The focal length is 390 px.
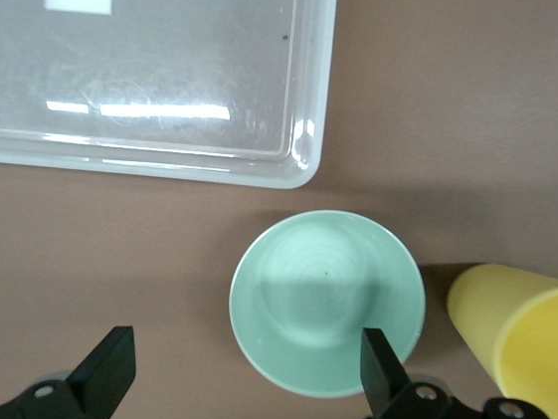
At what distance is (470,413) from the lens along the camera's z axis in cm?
10.4

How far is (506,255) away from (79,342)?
1.054 feet

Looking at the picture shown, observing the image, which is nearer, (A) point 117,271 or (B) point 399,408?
(B) point 399,408

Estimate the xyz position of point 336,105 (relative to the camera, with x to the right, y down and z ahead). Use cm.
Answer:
(3.9, -7.1, 26.4)

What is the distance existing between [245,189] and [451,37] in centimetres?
17.3

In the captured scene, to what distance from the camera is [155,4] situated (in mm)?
254

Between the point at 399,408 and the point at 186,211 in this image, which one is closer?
the point at 399,408

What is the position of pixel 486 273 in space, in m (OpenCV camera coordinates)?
(0.137, 0.042, 0.256)

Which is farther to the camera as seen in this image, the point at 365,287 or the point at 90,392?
the point at 365,287

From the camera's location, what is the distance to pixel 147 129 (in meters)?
0.266

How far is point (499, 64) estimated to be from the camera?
0.261 metres

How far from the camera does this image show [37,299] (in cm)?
28.1

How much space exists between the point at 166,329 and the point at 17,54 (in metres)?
0.220

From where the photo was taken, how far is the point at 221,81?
261 millimetres

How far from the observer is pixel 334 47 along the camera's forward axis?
259 millimetres

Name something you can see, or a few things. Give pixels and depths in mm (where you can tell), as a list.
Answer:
- bowl [318,292]: 282 mm
- clear box [312,111]
- cup [527,345]: 242 mm

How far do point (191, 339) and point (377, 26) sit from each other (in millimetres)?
258

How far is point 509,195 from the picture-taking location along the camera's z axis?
27.3cm
